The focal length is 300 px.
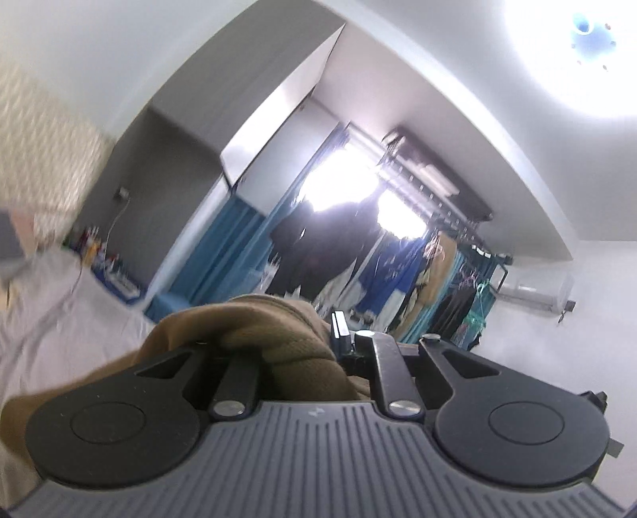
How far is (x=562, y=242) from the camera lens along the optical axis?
1.979m

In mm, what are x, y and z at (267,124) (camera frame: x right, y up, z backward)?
(-317, 792, -1765)

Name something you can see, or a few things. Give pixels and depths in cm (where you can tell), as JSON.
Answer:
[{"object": "brown knitted garment", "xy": [275, 339], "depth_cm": 8.7}, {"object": "pale grey sheet", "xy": [52, 315]}, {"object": "air conditioner", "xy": [534, 295], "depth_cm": 215.3}]

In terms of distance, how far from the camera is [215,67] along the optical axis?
1.264 m

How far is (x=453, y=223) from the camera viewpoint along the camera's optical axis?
2458mm

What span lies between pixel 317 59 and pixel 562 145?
1764 millimetres

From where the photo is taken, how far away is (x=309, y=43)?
1.380 meters

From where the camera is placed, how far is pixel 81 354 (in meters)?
0.615

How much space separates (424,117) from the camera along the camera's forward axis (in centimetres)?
199.7

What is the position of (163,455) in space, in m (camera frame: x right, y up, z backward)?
(-0.029, -0.039, -0.041)

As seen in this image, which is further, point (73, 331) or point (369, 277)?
point (369, 277)

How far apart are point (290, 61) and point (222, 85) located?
385 mm

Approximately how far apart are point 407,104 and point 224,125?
4.560 ft

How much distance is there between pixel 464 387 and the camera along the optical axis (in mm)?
63

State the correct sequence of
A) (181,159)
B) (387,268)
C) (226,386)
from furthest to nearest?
1. (387,268)
2. (181,159)
3. (226,386)

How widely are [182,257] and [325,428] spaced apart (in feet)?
7.604

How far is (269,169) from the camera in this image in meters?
2.576

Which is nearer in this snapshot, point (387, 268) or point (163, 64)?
point (163, 64)
